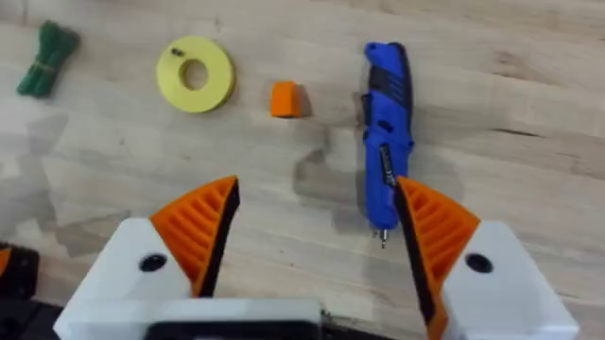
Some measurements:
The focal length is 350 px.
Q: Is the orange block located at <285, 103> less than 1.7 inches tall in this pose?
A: No.
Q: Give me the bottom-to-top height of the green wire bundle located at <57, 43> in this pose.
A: 1.1 inches.
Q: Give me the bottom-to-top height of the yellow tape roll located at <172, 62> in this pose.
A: 0.9 inches.
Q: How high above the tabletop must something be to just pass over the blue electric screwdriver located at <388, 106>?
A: 1.7 inches.
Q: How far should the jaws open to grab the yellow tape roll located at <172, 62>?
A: 3.6 inches.
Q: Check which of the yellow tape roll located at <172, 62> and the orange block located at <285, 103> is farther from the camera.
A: The yellow tape roll.
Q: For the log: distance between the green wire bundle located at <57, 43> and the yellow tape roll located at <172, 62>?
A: 5.6 inches.
